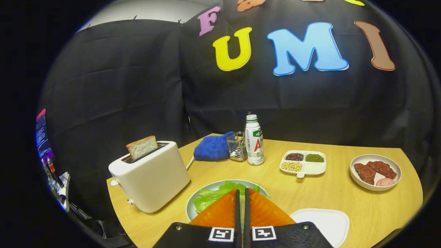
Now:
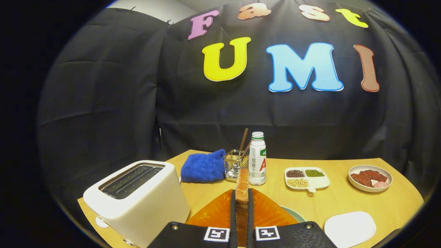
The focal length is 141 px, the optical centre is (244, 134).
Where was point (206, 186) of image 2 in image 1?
[212, 163]
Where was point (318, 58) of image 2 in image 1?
[317, 38]
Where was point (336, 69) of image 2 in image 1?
[338, 47]
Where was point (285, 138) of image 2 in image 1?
[293, 121]
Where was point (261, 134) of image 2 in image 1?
[254, 116]
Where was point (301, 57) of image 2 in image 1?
[301, 39]
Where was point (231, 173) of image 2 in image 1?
[234, 152]
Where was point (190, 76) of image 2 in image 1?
[206, 68]
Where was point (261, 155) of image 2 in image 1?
[253, 135]
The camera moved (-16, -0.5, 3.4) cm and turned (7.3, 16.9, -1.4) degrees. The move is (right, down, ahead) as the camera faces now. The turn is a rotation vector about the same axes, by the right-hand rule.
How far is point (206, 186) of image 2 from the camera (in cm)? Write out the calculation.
Same point in image 1: (212, 163)
Lens distortion: too large to triangulate
Estimated depth ≈ 43.8 cm
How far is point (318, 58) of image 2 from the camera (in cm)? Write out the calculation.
Same point in image 1: (317, 38)
Lens distortion: too large to triangulate
Estimated depth ≈ 51.4 cm
